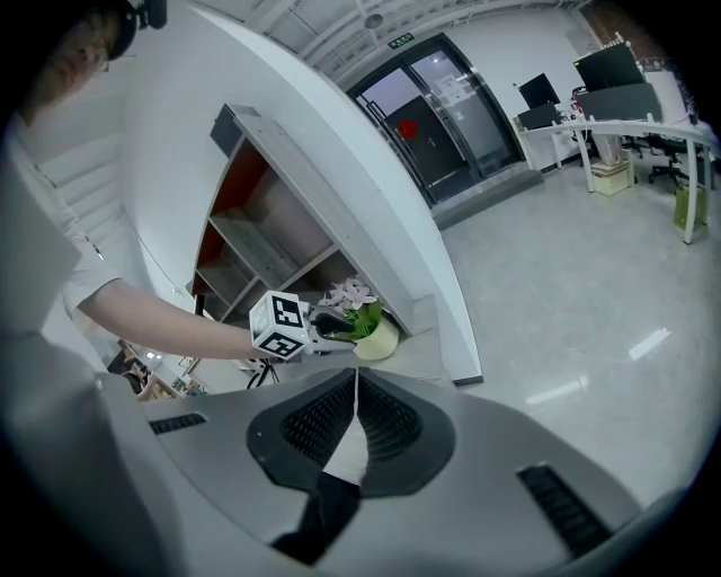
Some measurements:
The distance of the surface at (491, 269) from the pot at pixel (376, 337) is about 135.0 centimetres.
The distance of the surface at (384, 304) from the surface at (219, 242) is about 60.6 centimetres.
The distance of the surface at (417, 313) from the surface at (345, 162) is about 41.0 centimetres.
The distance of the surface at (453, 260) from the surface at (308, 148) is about 168.2 centimetres.
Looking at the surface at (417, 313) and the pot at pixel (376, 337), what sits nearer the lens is the pot at pixel (376, 337).
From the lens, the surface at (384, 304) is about 35.1 centimetres away.
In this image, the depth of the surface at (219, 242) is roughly 48.8 centimetres.
